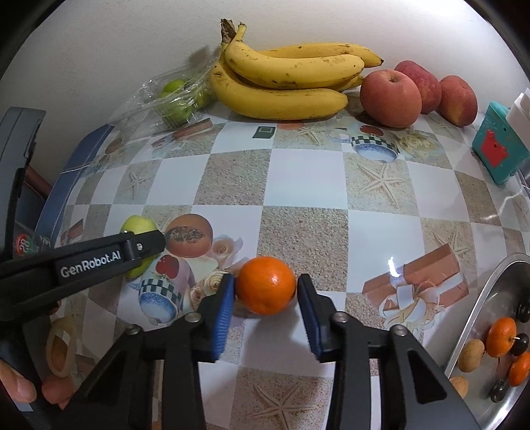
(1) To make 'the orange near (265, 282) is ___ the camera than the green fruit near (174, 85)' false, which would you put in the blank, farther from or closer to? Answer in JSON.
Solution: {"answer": "farther from"}
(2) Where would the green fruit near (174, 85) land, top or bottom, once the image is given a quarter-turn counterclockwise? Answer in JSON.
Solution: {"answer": "bottom"}
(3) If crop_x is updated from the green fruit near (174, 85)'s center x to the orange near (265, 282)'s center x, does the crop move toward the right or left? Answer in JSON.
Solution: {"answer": "right"}
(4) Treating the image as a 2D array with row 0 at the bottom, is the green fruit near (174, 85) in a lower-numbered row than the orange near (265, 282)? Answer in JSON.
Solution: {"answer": "no"}
